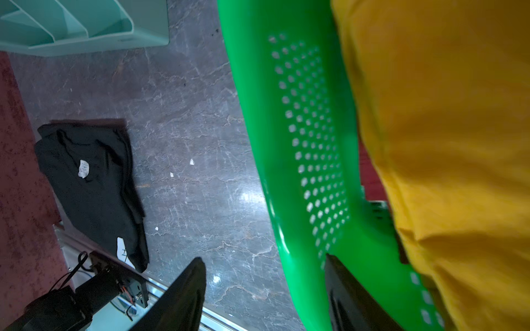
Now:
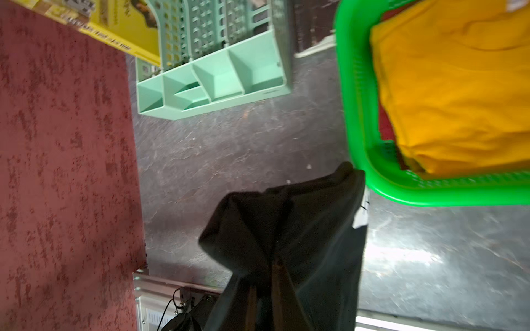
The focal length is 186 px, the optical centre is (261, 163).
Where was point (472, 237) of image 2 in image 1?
hidden
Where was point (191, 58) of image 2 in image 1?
out of view
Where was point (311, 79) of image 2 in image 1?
[193, 26]
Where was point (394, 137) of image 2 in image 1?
hidden
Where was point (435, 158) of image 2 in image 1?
hidden
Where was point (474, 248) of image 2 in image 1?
hidden
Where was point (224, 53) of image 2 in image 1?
out of view
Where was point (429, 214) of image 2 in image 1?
hidden
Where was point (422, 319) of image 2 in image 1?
out of view
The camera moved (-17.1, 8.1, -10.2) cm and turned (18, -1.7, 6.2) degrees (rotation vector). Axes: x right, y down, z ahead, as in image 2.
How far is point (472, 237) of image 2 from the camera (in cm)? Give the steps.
Match in image 1: hidden, so can't triangulate
Depth by eye ≈ 25.4 cm
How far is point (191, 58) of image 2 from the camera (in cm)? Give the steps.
Match in image 1: out of view, so can't triangulate
Depth by eye ≈ 34.4 cm
